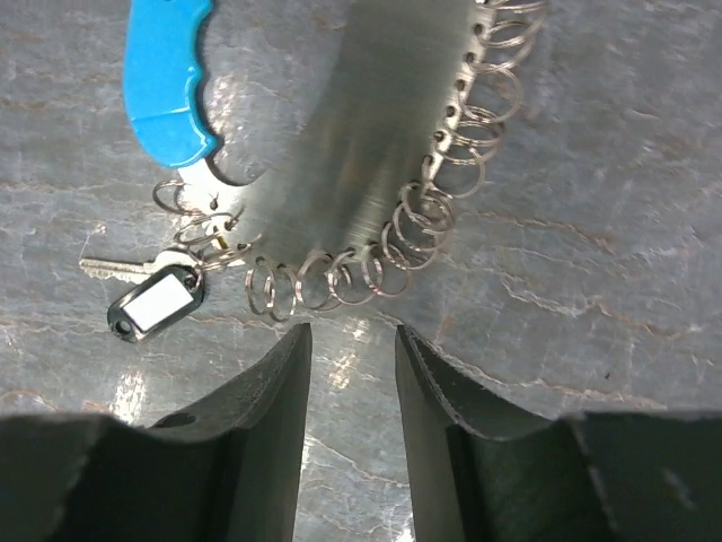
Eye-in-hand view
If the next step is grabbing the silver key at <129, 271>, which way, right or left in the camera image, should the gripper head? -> left
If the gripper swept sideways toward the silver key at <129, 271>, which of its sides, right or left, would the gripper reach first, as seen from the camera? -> right
